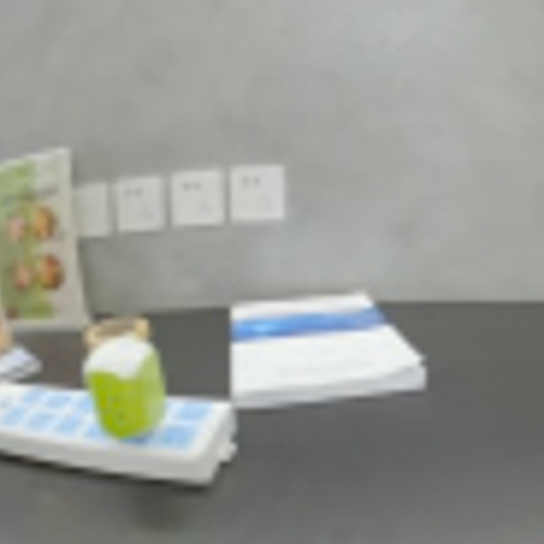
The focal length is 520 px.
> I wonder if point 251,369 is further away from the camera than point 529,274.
No
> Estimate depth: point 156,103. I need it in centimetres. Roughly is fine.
82 cm
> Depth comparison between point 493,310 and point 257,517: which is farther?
Point 493,310
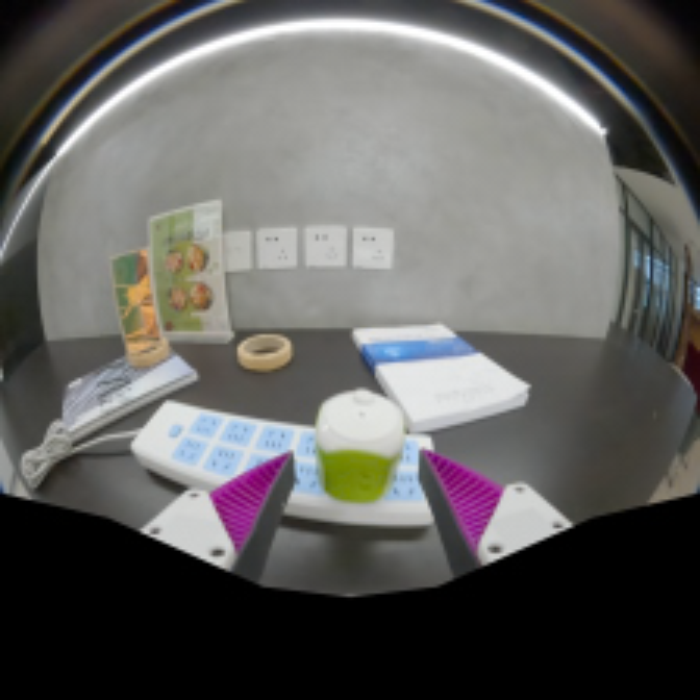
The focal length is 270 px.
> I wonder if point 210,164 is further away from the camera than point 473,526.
Yes
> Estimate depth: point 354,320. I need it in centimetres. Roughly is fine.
62 cm
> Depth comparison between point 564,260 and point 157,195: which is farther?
Point 564,260
